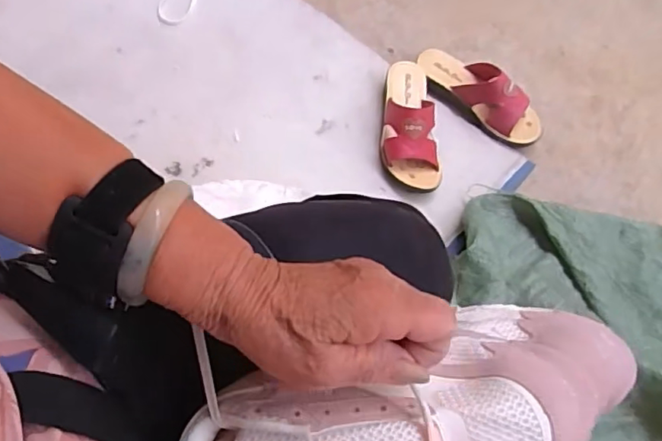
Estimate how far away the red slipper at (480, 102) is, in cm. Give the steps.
Opposite edges: (428, 48), (536, 142)
Physical size parallel to the image plane ~ 23.3 cm
Size in pixels = sqrt((536 - 428)**2 + (142 - 48)**2) = 143 px
Focal length ~ 560 px
Distance from the camera = focal length * physical size / size in pixels = 560 * 23.3 / 143 = 91.2 cm
